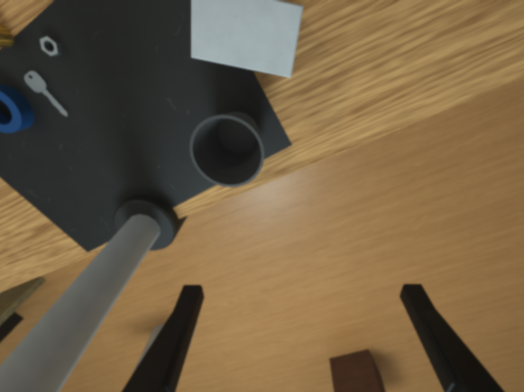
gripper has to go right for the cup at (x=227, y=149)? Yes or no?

no

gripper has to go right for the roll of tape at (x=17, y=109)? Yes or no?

no

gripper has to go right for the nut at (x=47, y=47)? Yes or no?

no

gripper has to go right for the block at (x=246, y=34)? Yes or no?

no

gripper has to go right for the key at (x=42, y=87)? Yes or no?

no

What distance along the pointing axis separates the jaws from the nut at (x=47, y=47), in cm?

26.6 centimetres

